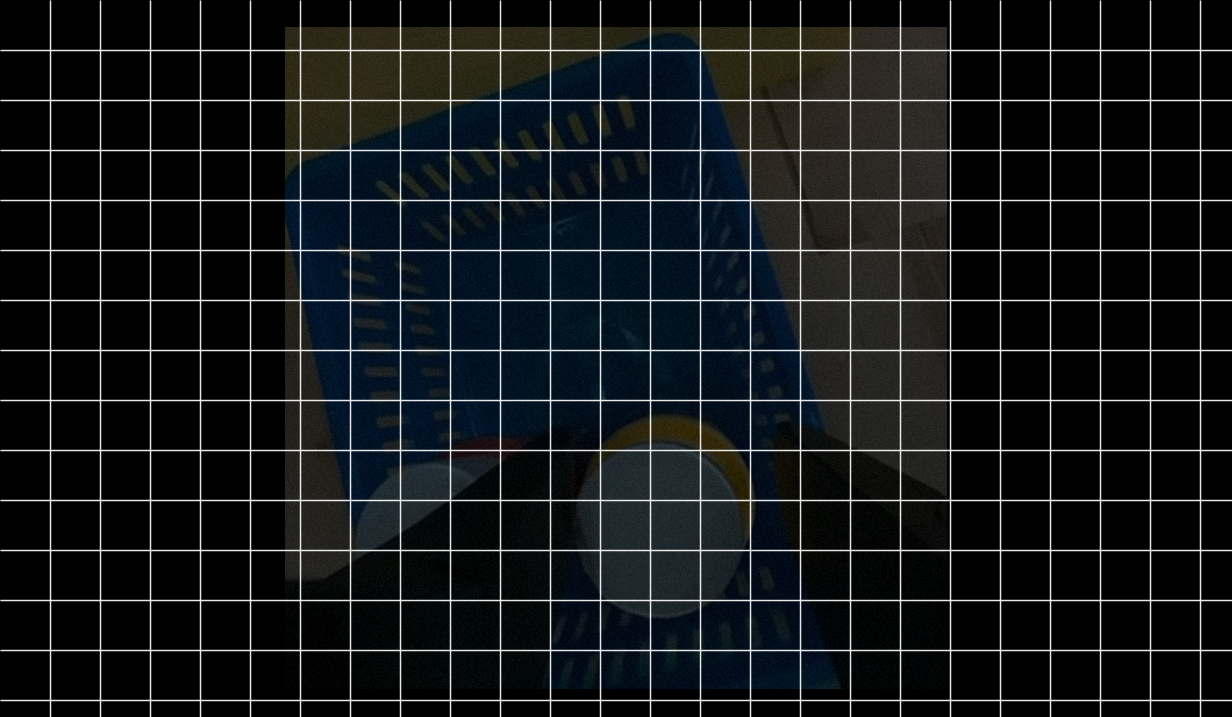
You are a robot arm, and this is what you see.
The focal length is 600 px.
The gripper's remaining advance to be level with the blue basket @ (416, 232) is 95 mm.
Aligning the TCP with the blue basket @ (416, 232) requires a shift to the left.
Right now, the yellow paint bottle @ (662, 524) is 18 mm from the gripper tips.
